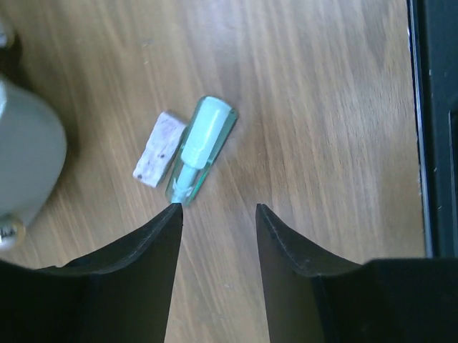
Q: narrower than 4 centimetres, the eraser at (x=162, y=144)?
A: Yes
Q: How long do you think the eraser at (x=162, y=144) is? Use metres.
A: I'd say 0.053 metres.
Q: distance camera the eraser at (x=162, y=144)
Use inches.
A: About 7.8 inches.
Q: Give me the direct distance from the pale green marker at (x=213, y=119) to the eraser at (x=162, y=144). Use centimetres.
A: About 4.3 centimetres apart.
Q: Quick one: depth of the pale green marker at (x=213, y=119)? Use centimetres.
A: The pale green marker at (x=213, y=119) sits about 18.3 centimetres away.
